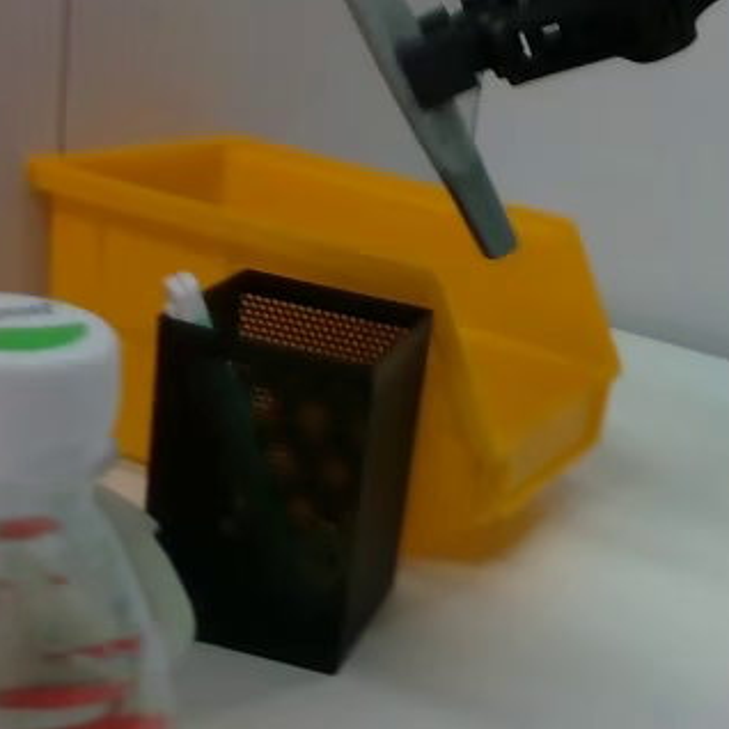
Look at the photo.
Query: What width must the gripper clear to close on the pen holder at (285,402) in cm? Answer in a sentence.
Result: I'd say 8.9 cm.
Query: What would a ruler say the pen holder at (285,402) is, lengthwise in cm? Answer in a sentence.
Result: My estimate is 13.0 cm.
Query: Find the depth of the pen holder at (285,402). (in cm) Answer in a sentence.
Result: That's 43.0 cm.
